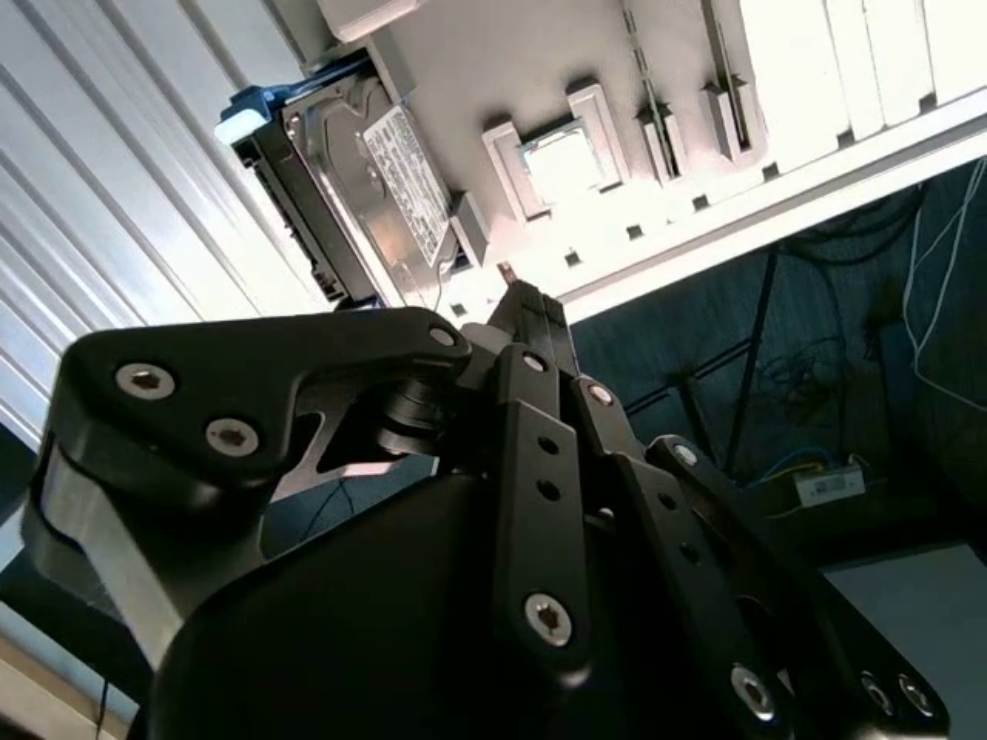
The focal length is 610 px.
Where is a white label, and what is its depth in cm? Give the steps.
Pixel: (392, 142)
Opposite edges: (380, 119), (442, 242)
Size in pixels = √((442 - 380)² + (242 - 119)²) = 138 px
True size ≈ 6.2 cm
Depth = focal length × true size / size in pixels = 610 × 6.2 / 138 = 27.4 cm
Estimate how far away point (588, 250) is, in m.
0.370
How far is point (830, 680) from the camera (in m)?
0.081
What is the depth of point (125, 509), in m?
0.070
